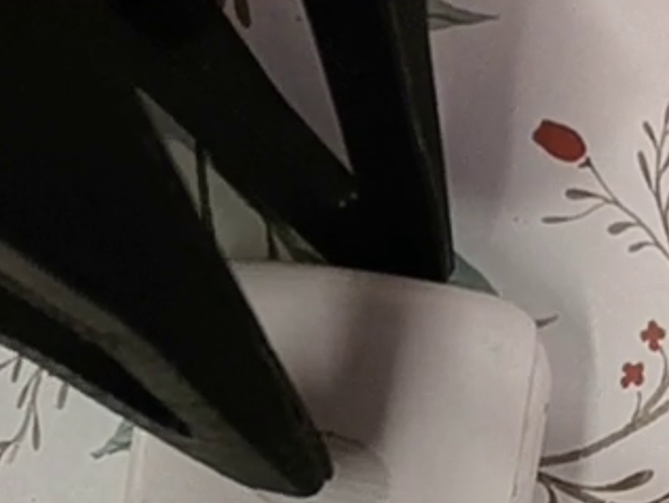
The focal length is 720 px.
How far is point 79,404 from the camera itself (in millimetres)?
110

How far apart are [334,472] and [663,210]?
0.204 ft

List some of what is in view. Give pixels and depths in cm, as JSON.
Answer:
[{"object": "closed battery cover", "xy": [454, 402], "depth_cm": 8.5}]

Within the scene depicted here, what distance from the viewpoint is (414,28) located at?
78mm

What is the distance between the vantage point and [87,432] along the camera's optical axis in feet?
0.360

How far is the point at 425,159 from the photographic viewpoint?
0.085m

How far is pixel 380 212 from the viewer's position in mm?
93

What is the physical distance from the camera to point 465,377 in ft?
0.281

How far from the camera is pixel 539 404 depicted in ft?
0.279

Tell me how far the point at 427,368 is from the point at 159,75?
0.174 ft

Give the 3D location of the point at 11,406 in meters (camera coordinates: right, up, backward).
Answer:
(-0.055, -0.026, -0.112)

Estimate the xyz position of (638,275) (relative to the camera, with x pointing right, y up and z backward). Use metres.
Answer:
(0.045, -0.003, -0.101)

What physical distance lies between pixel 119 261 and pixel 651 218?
8.3cm

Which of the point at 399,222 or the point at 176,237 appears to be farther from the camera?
the point at 399,222

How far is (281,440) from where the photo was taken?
70 mm

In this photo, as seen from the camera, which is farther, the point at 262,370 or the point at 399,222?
the point at 399,222

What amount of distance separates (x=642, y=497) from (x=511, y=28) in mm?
75

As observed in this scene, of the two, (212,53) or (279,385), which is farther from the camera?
(212,53)
